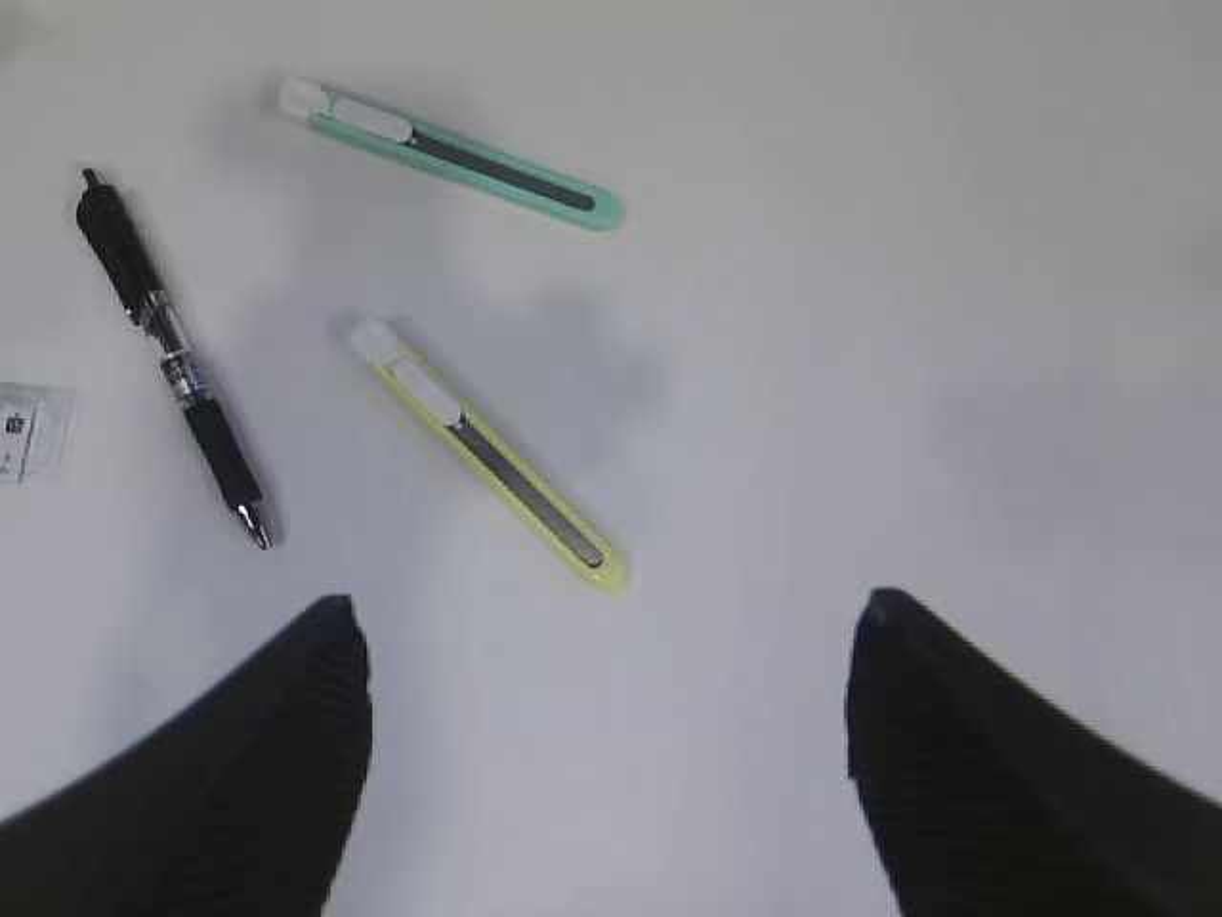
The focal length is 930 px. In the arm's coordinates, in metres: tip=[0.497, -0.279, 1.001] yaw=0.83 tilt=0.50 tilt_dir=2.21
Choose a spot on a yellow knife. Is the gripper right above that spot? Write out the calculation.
Yellow knife: pixel (487, 453)
Where the gripper would land: (531, 533)
Gap right in the image: about -0.016 m
Gap up in the image: about 0.028 m
Image right, in the arm's axes = (cos(yaw), sin(yaw)) = (cos(0.83), sin(0.83)) = (0.675, 0.738)
Image up, in the arm's axes = (-sin(yaw), cos(yaw)) = (-0.738, 0.675)
Move = gap right * image right + gap up * image up = -0.016 * (0.675, 0.738) + 0.028 * (-0.738, 0.675) = (-0.031, 0.007) m
Target = tip + move = (0.497, -0.279) + (-0.031, 0.007) = (0.466, -0.272) m
Length of the move = sqrt((-0.031)^2 + 0.007^2) = 0.032 m
Lined up (within 0.02 m)? 0.032 >= 0.02, so no
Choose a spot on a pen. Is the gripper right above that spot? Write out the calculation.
Pen: pixel (174, 365)
Where the gripper would land: (531, 533)
Gap right in the image: about -0.121 m
Gap up in the image: about 0.058 m
Image right, in the arm's axes = (cos(yaw), sin(yaw)) = (cos(0.83), sin(0.83)) = (0.675, 0.738)
Image up, in the arm's axes = (-sin(yaw), cos(yaw)) = (-0.738, 0.675)
Move = gap right * image right + gap up * image up = -0.121 * (0.675, 0.738) + 0.058 * (-0.738, 0.675) = (-0.124, -0.050) m
Target = tip + move = (0.497, -0.279) + (-0.124, -0.050) = (0.373, -0.329) m
Length of the move = sqrt((-0.124)^2 + (-0.050)^2) = 0.134 m
Lined up (within 0.02 m)? 0.134 >= 0.02, so no
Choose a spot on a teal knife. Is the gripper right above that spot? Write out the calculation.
Teal knife: pixel (449, 155)
Where the gripper would land: (531, 533)
Gap right in the image: about -0.031 m
Gap up in the image: about 0.139 m
Image right, in the arm's axes = (cos(yaw), sin(yaw)) = (cos(0.83), sin(0.83)) = (0.675, 0.738)
Image up, in the arm's axes = (-sin(yaw), cos(yaw)) = (-0.738, 0.675)
Move = gap right * image right + gap up * image up = -0.031 * (0.675, 0.738) + 0.139 * (-0.738, 0.675) = (-0.124, 0.071) m
Target = tip + move = (0.497, -0.279) + (-0.124, 0.071) = (0.373, -0.208) m
Length of the move = sqrt((-0.124)^2 + 0.071^2) = 0.143 m
Lined up (within 0.02 m)? 0.143 >= 0.02, so no
